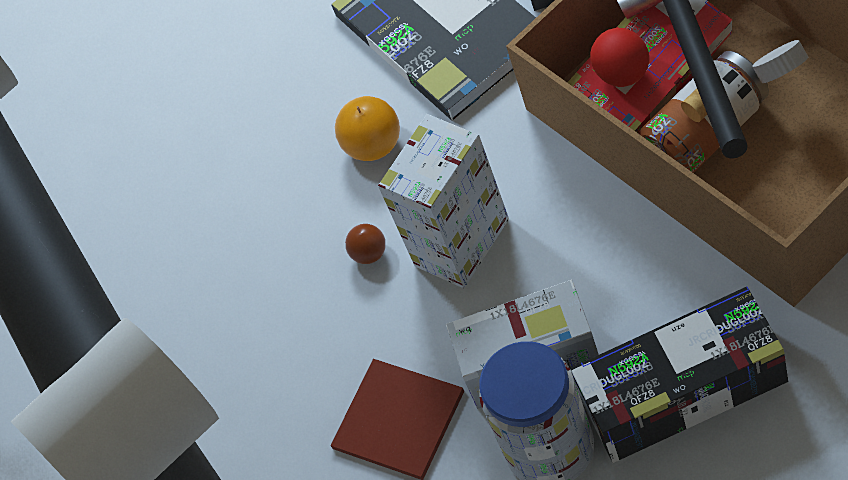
Seen from the camera, the cap near [780, 61] lies at a depth of 198 centimeters.
The distance between the camera and the box near [521, 323] comes out to 192 centimeters.
Pixel [365, 202] and the book near [440, 43] sit about 20 centimeters from each other.
Pixel [365, 202] lies at roughly 212 centimeters from the camera.
The book near [440, 43] is at a depth of 218 centimeters.
The tile near [397, 419] and the cap near [780, 61] sit about 53 centimeters from each other.
